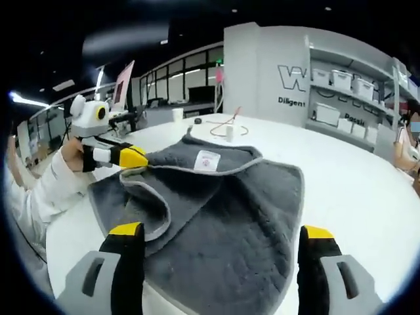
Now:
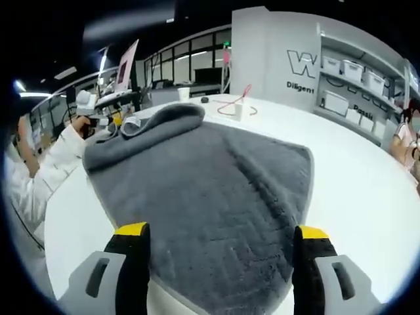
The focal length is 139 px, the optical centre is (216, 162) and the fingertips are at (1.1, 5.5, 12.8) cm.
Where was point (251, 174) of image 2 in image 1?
[244, 196]
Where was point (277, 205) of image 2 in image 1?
[269, 225]
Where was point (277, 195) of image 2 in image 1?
[268, 215]
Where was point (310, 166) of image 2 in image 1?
[300, 185]
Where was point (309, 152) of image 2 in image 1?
[300, 171]
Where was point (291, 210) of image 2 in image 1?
[282, 229]
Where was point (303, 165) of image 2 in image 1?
[294, 184]
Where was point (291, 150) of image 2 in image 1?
[282, 170]
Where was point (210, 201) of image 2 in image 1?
[206, 221]
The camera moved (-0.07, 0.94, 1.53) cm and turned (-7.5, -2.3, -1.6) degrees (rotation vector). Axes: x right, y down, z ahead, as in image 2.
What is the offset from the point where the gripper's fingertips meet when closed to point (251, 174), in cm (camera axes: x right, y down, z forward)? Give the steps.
Match in image 1: (244, 196)
Lens distortion: small
Without the rotation = (244, 196) rotated by (7.5, 2.3, 1.6) degrees = (248, 178)
Shift in y = 178 - 174 = 4 px, too small to triangulate
Depth by eye ≈ 20.3 cm
Right of the camera ≈ 5.3 cm
Down from the camera ≈ 1.8 cm
From the fingertips = (right, down, depth) - fingertips = (5.3, 1.8, 20.3) - (1.1, 5.5, 12.8) = (4.2, -3.7, 7.5) cm
Between the fingers? no
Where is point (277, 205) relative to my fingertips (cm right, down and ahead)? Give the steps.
Match in image 1: (269, 225)
Lens distortion: too large to triangulate
Depth by eye ≈ 15.3 cm
Right of the camera ≈ 7.5 cm
Down from the camera ≈ 5.2 cm
From the fingertips = (right, down, depth) - fingertips = (7.5, 5.2, 15.3) - (1.1, 5.5, 12.8) = (6.4, -0.3, 2.5) cm
Between the fingers? no
